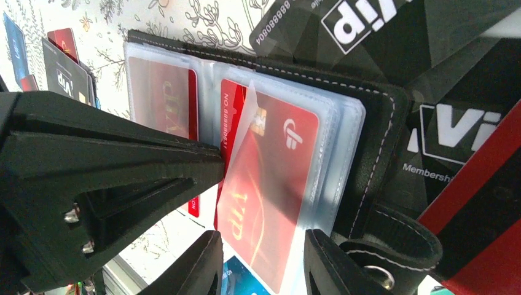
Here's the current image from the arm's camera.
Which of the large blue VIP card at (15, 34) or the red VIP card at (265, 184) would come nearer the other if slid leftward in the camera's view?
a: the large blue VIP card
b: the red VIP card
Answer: b
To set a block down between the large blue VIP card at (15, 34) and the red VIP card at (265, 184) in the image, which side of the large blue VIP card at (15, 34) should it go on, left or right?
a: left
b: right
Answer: b
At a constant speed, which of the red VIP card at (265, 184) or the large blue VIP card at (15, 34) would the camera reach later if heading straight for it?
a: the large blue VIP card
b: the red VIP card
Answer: a
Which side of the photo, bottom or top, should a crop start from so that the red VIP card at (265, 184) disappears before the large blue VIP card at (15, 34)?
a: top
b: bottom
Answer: b
